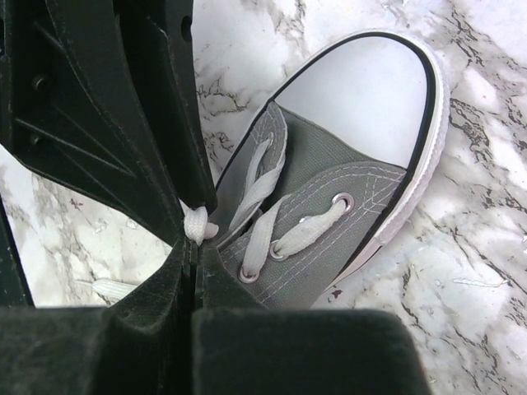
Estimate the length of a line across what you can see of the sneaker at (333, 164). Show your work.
True size ≈ 8.7 cm
Edges: (268, 99), (398, 229)
Size in the image = √((398 - 268)² + (229 - 99)²) = 184 px
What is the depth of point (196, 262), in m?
0.112
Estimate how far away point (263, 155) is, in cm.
16.8
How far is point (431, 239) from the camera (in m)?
0.169
